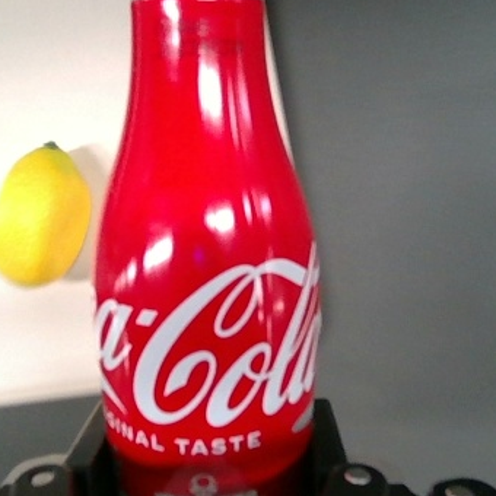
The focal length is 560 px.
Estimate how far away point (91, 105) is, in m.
0.34
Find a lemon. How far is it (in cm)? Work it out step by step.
Pixel: (43, 213)
Edge pixels: (18, 285), (64, 150)
Apparent span = sqrt((64 - 18)**2 + (285 - 150)**2) = 143 px
True span ~ 8.0 cm
Distance from the camera = focal length * true span / apparent span = 560 * 8.0 / 143 = 31.3 cm
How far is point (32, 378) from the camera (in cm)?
36.8
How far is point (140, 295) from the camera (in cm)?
9.6
